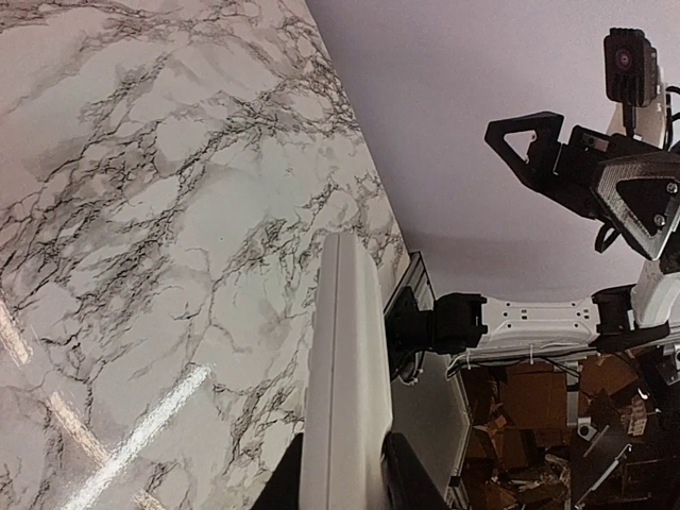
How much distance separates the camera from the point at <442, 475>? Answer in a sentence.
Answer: It's 69 cm away.
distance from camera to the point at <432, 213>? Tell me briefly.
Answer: About 69 cm.
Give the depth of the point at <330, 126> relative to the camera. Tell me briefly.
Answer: Close to 54 cm.
